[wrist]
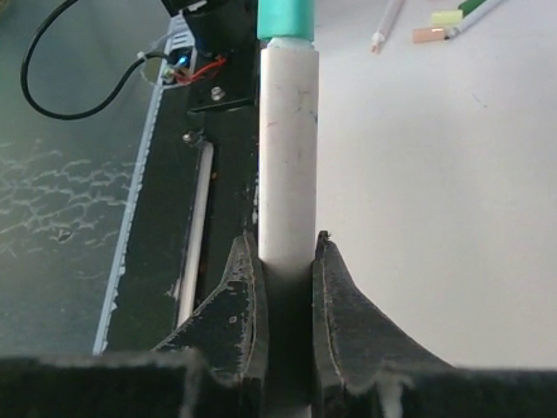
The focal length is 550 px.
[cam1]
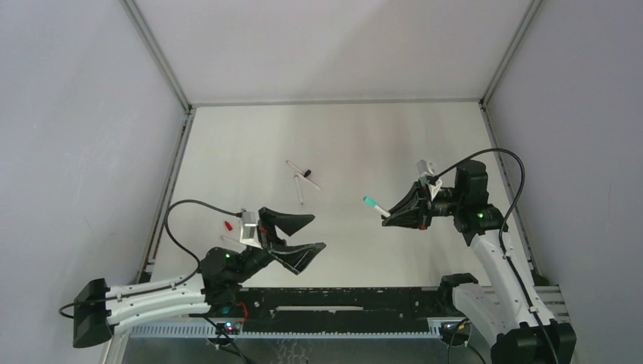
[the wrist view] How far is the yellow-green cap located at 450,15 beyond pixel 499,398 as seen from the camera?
48.5 cm
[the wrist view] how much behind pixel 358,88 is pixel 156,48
12.6 cm
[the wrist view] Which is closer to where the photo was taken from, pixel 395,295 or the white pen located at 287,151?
the white pen located at 287,151
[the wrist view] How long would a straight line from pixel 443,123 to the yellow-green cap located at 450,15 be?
13.2 cm
